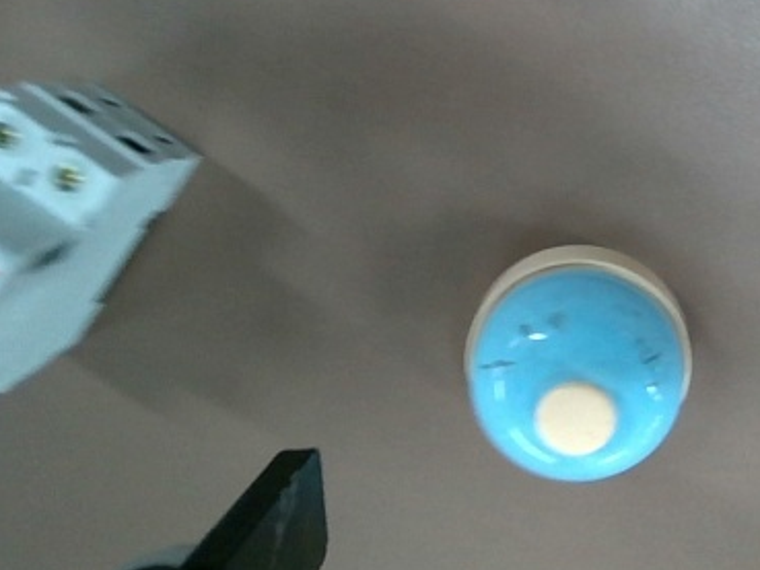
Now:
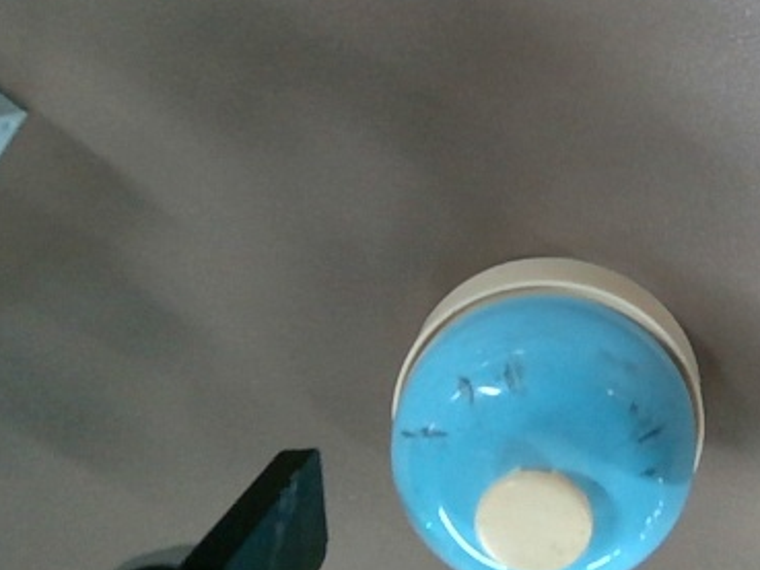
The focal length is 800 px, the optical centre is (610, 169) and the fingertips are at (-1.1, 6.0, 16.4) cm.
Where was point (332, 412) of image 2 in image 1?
[422, 362]
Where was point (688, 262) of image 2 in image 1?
[675, 244]
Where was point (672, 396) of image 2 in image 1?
[665, 333]
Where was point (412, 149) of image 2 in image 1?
[477, 172]
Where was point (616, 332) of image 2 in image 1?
[625, 292]
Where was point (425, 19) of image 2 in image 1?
[482, 79]
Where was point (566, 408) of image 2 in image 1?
[593, 342]
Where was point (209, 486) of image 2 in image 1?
[330, 422]
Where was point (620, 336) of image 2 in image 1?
[628, 294]
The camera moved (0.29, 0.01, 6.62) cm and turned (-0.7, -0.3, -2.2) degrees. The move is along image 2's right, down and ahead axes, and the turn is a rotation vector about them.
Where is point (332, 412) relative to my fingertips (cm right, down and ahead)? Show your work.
In image 1: (422, 362)
Lens distortion: small
Without the rotation = (422, 362) rotated by (0.7, 0.3, 2.2) degrees = (420, 344)
Disparity in x = 420 − 332 = 88 px
Pixels from centre = 420 − 610 = -190 px
Depth = (focal length × move right − pixels from centre × move ahead) / disparity = (800 × 0.29 − (-190) × 6.62) / 88 = (232 − (-1257.8)) / 88 = 1489.8 / 88 = 16.9 cm
Right of the camera = (x − centre x) × depth / focal length = (332 − 610) × 16.9 / 800 = -5.9 cm
Down from the camera = (y − centre y) × depth / focal length = (412 − 169) × 16.9 / 800 = 5.1 cm
From the fingertips = (right, down, depth) − fingertips = (-5.9, 5.1, 16.9) − (-1.1, 6.0, 16.4) = (-4.8, -0.9, 0.5) cm
Is that point where the fingertips would close? maybe
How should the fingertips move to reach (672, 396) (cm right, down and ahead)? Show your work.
In image 1: (665, 333)
Lens distortion: small
Without the rotation = (665, 333) rotated by (0.7, 0.3, 2.2) degrees = (663, 325)
Disparity in y = 325 − 396 = -71 px
Pixels from centre = 325 − 169 = 156 px
Depth = (focal length × move down − pixels from centre × move ahead) / disparity = (800 × 0.01 − 156 × 6.62) / (-71) = (8 − 1032.72) / (-71) = -1024.72 / (-71) = 14.4 cm
Right of the camera = (x − centre x) × depth / focal length = (672 − 610) × 14.4 / 800 = 1.1 cm
Down from the camera = (y − centre y) × depth / focal length = (396 − 169) × 14.4 / 800 = 4.1 cm
From the fingertips = (right, down, depth) − fingertips = (1.1, 4.1, 14.4) − (-1.1, 6.0, 16.4) = (2.2, -1.9, -2.0) cm
Is that point where the fingertips would close? no
